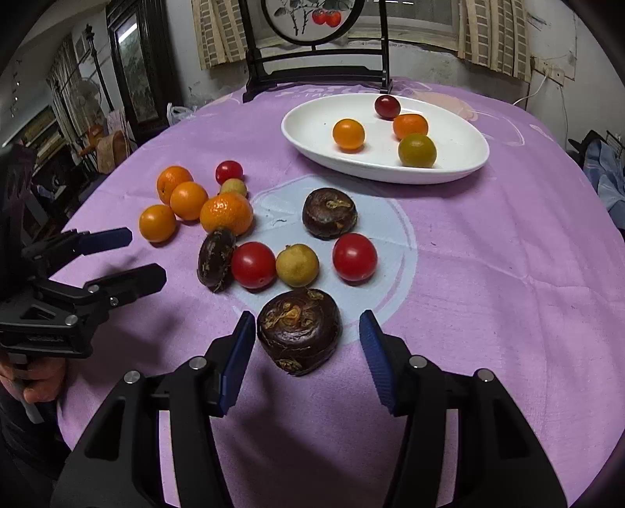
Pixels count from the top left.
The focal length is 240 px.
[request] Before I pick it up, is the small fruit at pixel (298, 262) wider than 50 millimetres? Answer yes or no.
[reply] no
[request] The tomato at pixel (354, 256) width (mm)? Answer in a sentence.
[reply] The real width of the tomato at pixel (354, 256) is roughly 27 millimetres.
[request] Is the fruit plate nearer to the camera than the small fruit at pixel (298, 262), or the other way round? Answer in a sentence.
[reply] The small fruit at pixel (298, 262) and the fruit plate differ in depth, and the closer of them is the small fruit.
